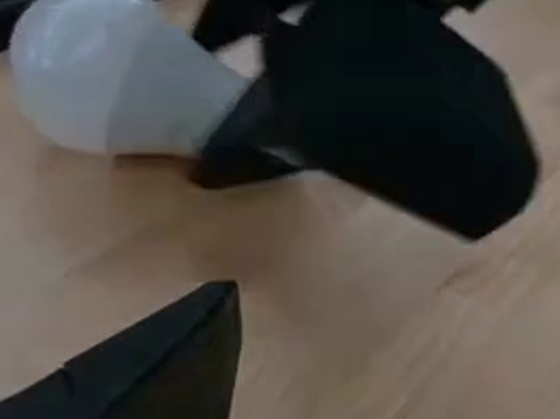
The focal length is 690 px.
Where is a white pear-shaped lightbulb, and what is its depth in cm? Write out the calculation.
Pixel: (122, 88)
Edges: (59, 143), (165, 17)
Size in the image = sqrt((165 - 59)^2 + (143 - 17)^2) = 165 px
True size: about 5.5 cm
Distance from the camera = focal length * true size / size in the image = 690 * 5.5 / 165 = 23.0 cm
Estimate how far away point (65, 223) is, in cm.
20.9
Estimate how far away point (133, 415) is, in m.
0.070
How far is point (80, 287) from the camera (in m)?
0.190
